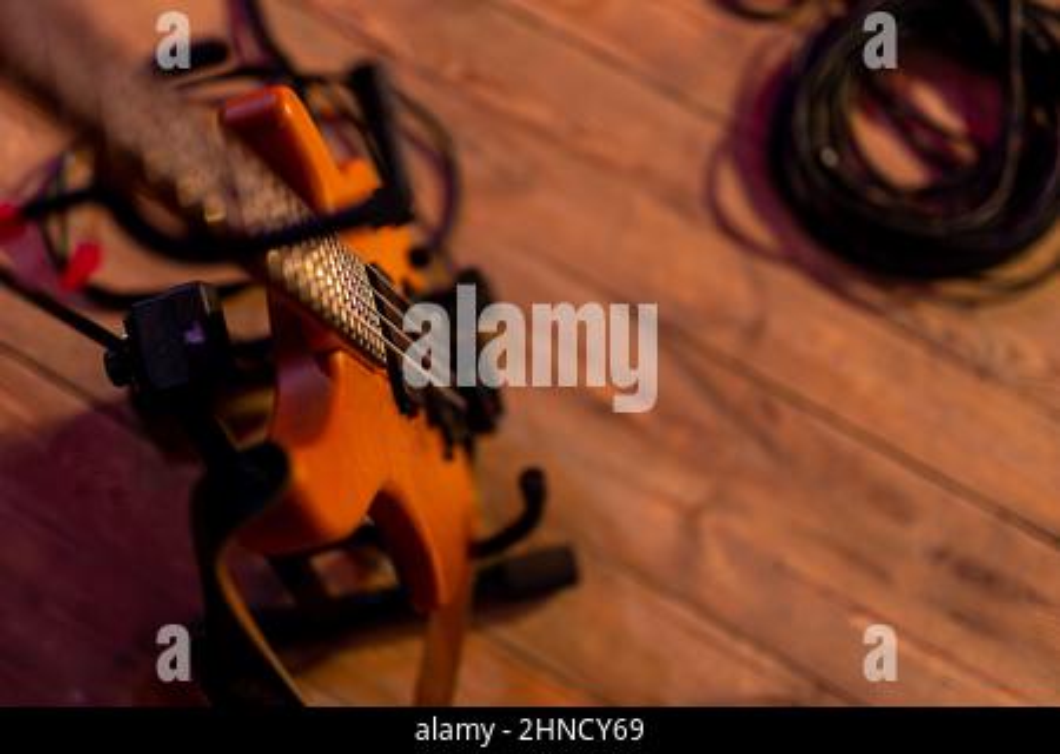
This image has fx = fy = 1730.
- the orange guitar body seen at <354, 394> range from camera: 113.1 cm
